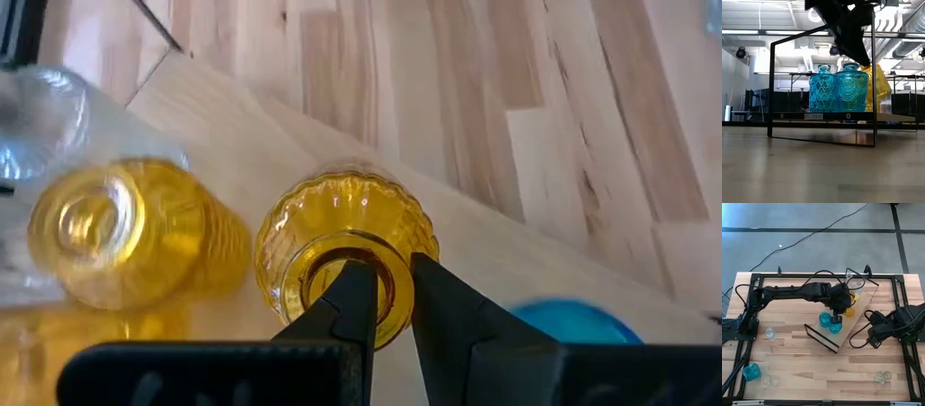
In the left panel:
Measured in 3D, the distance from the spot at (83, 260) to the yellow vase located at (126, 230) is 2 cm.
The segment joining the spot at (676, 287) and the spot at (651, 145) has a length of 11 cm.
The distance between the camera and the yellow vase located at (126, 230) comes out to 14 cm.
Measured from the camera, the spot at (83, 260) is 13 cm away.
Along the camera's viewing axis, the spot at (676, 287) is 25 cm out.
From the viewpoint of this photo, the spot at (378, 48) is 31 cm away.
